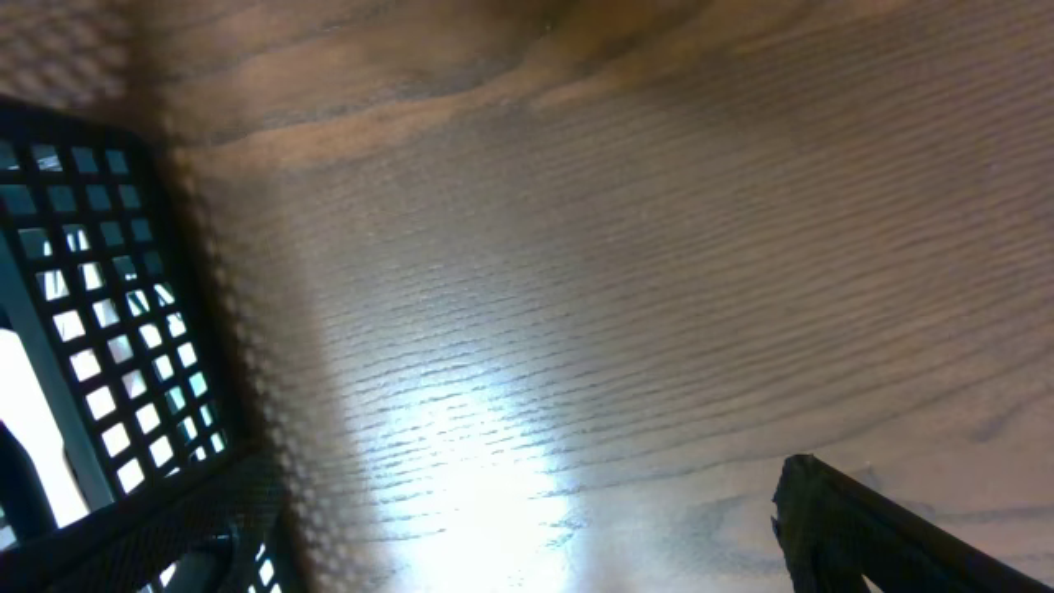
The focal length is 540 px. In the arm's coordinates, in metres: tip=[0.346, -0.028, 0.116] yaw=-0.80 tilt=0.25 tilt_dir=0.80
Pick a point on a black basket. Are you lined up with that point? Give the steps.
Black basket: at (104, 312)
Where the gripper would land: (526, 324)
Offset right in the image ≈ -0.132 m
Offset up in the image ≈ 0.016 m
Image right, in the arm's axes = (cos(yaw), sin(yaw)) = (cos(-0.80), sin(-0.80)) = (0.697, -0.717)
Image up, in the arm's axes = (-sin(yaw), cos(yaw)) = (0.717, 0.697)
Move = offset right × image right + offset up × image up = -0.132 × (0.697, -0.717) + 0.016 × (0.717, 0.697) = (-0.081, 0.106) m
Goal = tip + move = (0.346, -0.028) + (-0.081, 0.106) = (0.265, 0.078) m
Distance to move = √((-0.081)² + 0.106²) = 0.133 m
Lined up (within 0.02 m)? 0.133 ≥ 0.02, so no
